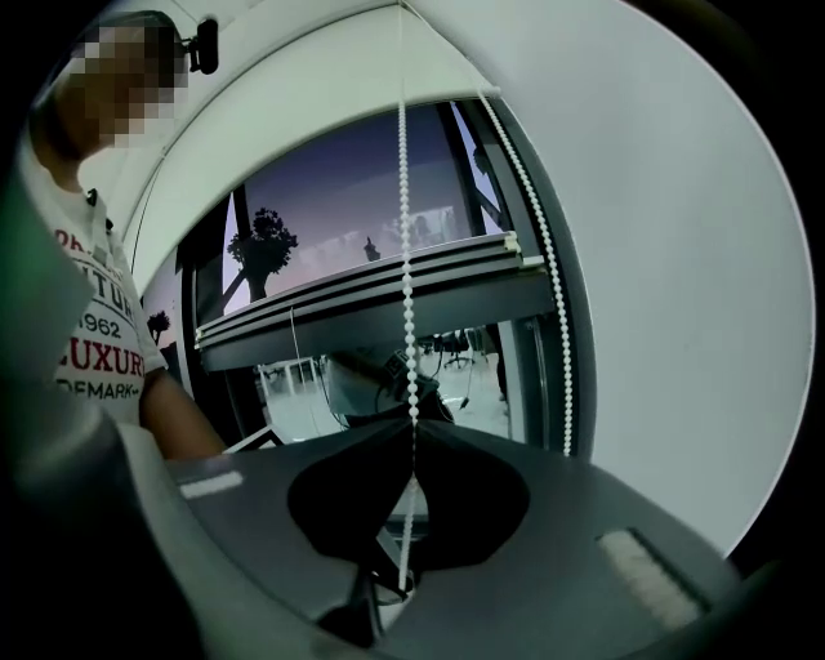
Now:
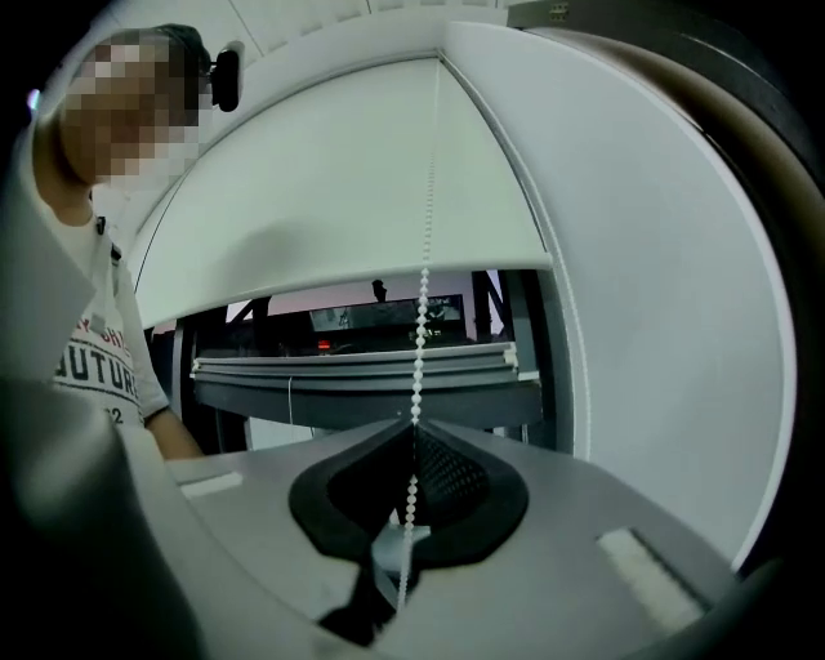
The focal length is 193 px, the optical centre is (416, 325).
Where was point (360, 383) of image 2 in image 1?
[359, 293]
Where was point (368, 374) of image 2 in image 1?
[366, 283]
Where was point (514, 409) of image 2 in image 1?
[522, 300]
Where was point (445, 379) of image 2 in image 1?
[444, 273]
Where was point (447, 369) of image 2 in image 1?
[446, 262]
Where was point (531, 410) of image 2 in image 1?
[541, 299]
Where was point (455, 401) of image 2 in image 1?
[459, 296]
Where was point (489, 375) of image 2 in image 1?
[490, 264]
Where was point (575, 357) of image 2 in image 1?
[575, 231]
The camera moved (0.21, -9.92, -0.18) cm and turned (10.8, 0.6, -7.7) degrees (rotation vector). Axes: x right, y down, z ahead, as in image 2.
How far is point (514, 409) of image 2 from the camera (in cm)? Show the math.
Same point in image 1: (522, 300)
Lens distortion: too large to triangulate
Depth by eye ≈ 27.2 cm
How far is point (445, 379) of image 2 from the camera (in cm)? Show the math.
Same point in image 1: (444, 273)
Lens distortion: small
With the camera's turn undone = (444, 273) rotated by (-10.8, -0.6, 7.7) degrees = (445, 314)
Shift in y = 314 − 379 = -65 px
Pixels from centre = 314 − 325 = -11 px
Depth = (focal length × move down − pixels from centre × move ahead) / shift = (193 × (-9.92) − (-11) × (-0.18)) / (-65) = (-1914.56 − 1.98) / (-65) = -1916.54 / (-65) = 29.5 cm
